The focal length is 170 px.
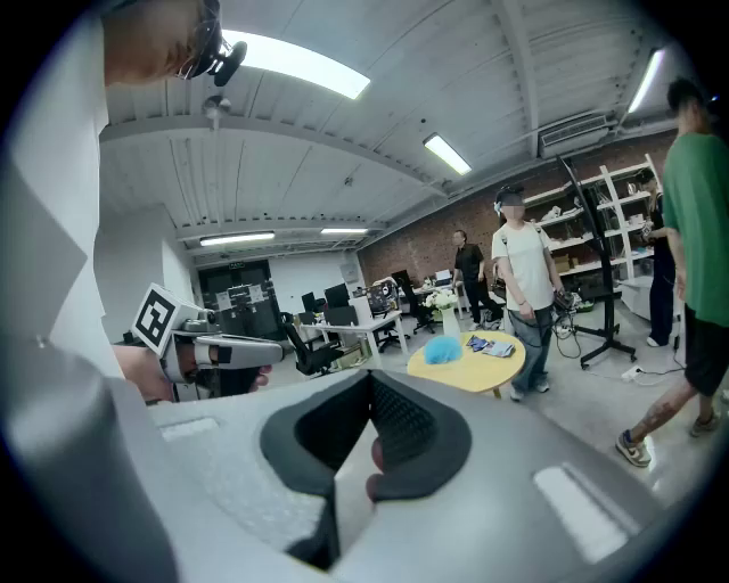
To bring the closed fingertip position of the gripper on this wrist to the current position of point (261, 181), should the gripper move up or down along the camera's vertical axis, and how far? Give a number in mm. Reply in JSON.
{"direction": "up", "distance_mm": 1498}

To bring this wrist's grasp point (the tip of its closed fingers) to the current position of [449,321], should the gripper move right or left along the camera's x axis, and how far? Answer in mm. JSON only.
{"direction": "right", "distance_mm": 465}

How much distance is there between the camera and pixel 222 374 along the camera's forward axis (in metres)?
0.166

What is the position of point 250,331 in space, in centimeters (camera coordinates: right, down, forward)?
(-308.5, 116.9, 394.1)

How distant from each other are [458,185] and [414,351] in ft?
12.138

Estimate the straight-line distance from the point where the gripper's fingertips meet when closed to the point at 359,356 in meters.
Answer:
2.870

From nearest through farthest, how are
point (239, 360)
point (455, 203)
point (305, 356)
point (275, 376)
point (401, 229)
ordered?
point (239, 360) < point (305, 356) < point (275, 376) < point (455, 203) < point (401, 229)

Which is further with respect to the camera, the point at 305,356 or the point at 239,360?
the point at 305,356

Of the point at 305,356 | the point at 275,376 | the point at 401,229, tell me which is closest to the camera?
the point at 305,356

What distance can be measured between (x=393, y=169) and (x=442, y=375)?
8.504 feet

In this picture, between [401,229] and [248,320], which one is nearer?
[248,320]

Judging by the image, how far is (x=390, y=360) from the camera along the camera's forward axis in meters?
2.508

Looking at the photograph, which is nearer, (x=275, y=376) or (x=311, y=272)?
(x=275, y=376)

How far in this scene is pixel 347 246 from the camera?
552.6 centimetres

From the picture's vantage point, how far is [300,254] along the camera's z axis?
16.492ft

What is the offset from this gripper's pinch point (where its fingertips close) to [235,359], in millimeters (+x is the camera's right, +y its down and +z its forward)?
(-145, 29, 54)

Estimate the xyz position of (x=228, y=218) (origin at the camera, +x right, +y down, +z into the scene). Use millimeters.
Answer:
(-2388, -1196, 2366)

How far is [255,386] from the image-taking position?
193 millimetres

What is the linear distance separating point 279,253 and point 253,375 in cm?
485.0

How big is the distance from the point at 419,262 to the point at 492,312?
2479 mm

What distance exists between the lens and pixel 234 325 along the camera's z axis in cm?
372.7

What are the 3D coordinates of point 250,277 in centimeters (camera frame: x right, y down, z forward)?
(-319.6, -28.0, 415.5)

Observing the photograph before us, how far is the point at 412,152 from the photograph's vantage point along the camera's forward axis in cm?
213.5

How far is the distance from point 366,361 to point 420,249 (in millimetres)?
3240

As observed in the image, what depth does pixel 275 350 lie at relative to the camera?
0.187 m

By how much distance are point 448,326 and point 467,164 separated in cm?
253.3

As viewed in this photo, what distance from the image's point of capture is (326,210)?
3324 millimetres
